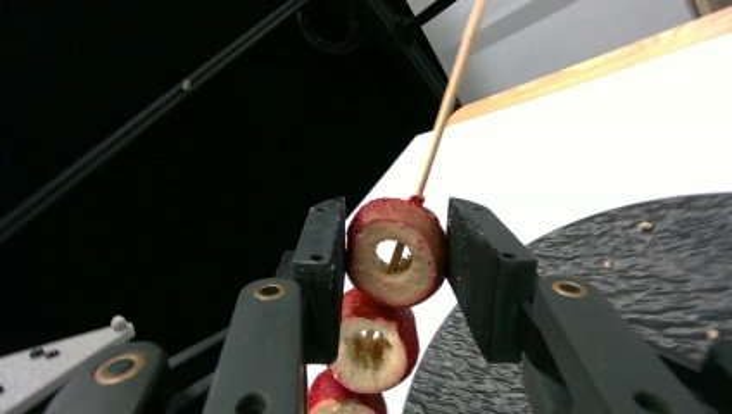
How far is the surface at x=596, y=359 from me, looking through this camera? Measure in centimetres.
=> 5.1 centimetres
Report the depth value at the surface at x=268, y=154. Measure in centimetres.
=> 132.4 centimetres
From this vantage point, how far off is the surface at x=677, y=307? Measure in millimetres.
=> 153 millimetres
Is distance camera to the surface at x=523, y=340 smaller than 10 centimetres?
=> yes
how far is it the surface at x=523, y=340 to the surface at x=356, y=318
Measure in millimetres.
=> 41 millimetres
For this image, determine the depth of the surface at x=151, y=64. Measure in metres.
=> 1.140 metres
